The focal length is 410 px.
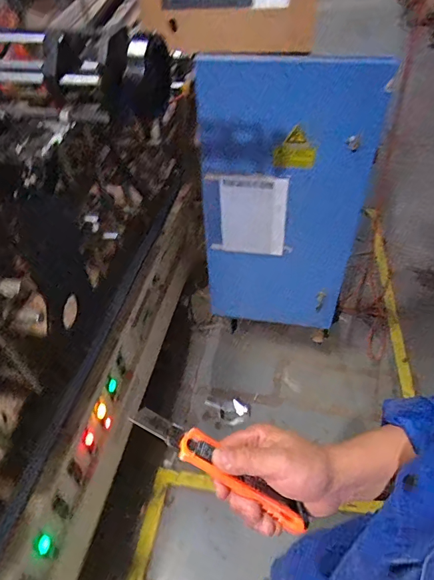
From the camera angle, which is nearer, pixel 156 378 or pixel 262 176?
pixel 262 176

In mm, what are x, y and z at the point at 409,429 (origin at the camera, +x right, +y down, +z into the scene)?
(193, 140, 412)

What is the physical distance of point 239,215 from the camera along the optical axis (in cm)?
134.9

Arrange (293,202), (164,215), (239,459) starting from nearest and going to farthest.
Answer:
1. (239,459)
2. (293,202)
3. (164,215)

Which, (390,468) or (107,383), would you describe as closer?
(390,468)

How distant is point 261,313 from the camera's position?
66.38 inches

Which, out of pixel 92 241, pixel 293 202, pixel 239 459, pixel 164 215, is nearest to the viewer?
pixel 239 459

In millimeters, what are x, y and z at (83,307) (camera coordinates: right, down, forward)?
(-369, 49, 1140)

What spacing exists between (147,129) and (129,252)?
41.0 centimetres

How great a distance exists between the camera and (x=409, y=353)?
183.6 cm

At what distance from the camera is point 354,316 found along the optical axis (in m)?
1.890

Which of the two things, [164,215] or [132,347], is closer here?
[132,347]

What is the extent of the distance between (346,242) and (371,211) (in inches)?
31.08

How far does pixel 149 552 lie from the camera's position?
1.331 meters

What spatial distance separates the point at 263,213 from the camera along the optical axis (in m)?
1.321

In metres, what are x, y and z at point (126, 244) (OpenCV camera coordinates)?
(-0.285, -0.143, 1.294)

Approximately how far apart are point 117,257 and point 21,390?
455 millimetres

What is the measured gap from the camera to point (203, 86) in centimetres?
112.2

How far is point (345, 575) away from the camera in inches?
14.80

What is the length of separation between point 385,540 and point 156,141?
1331 mm

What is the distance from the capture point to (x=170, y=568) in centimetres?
131.3

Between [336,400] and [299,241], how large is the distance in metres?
0.719

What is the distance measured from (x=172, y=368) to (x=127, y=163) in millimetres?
797
